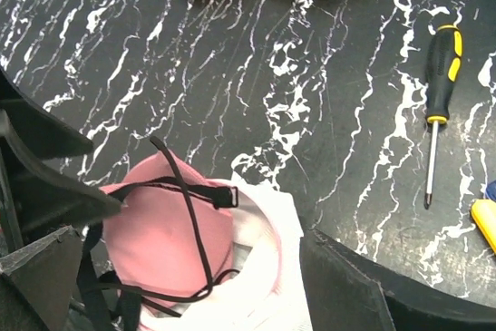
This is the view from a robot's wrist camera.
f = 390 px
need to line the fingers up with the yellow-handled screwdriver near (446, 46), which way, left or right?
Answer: Right
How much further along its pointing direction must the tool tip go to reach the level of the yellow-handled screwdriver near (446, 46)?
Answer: 0.216 m
